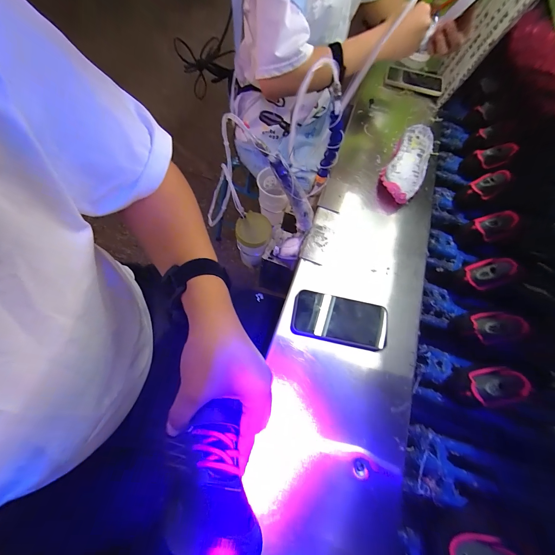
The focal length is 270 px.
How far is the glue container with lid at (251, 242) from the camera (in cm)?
61.5
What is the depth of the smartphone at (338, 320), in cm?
46.3
